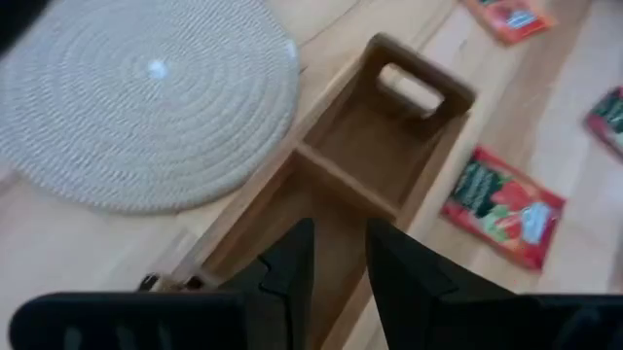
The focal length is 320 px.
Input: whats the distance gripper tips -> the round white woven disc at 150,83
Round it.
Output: 7 in
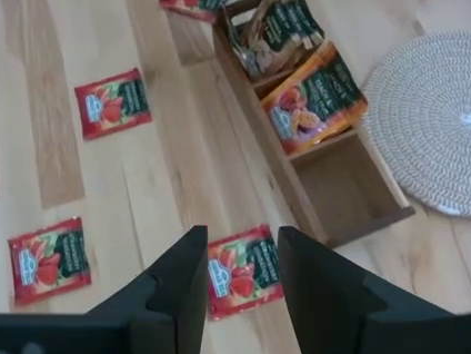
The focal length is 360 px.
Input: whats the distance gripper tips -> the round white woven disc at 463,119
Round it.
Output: 13 in
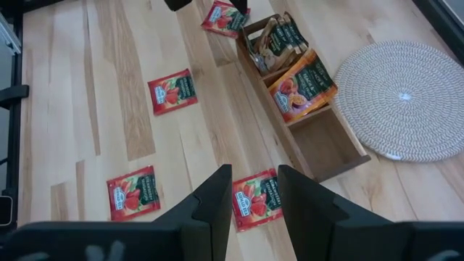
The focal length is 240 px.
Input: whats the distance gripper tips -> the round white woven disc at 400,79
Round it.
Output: 14 in
